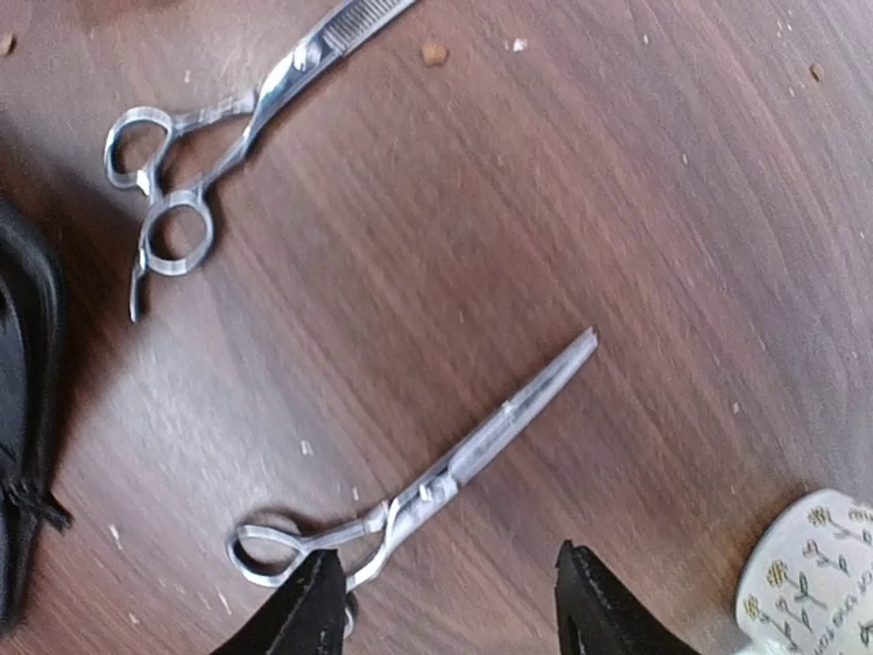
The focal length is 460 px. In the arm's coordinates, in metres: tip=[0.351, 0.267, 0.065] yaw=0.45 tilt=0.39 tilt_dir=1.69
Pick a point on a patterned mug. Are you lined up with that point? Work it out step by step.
Patterned mug: at (805, 594)
Where the gripper would land: (428, 484)
Error right in the image ≈ 0.148 m
Error up in the image ≈ -0.059 m
Image right, in the arm's axes = (cos(yaw), sin(yaw)) = (cos(0.45), sin(0.45)) = (0.900, 0.435)
Image up, in the arm's axes = (-sin(yaw), cos(yaw)) = (-0.435, 0.900)
Move = error right · image right + error up · image up = 0.148 · (0.900, 0.435) + (-0.059) · (-0.435, 0.900) = (0.159, 0.011) m
New position = tip + move = (0.351, 0.267) + (0.159, 0.011) = (0.510, 0.278) m
Distance to move = √(0.159² + 0.011²) = 0.159 m
Lined up (within 0.02 m)? 0.159 ≥ 0.02, so no
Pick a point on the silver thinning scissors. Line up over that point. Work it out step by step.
Silver thinning scissors: at (356, 19)
Where the gripper would land: (428, 484)
Error right in the image ≈ -0.022 m
Error up in the image ≈ 0.154 m
Image right, in the arm's axes = (cos(yaw), sin(yaw)) = (cos(0.45), sin(0.45)) = (0.900, 0.435)
Image up, in the arm's axes = (-sin(yaw), cos(yaw)) = (-0.435, 0.900)
Move = error right · image right + error up · image up = -0.022 · (0.900, 0.435) + 0.154 · (-0.435, 0.900) = (-0.087, 0.129) m
New position = tip + move = (0.351, 0.267) + (-0.087, 0.129) = (0.264, 0.396) m
Distance to move = √((-0.087)² + 0.129²) = 0.156 m
Lined up to begin with (within 0.02 m)? 0.156 ≥ 0.02, so no
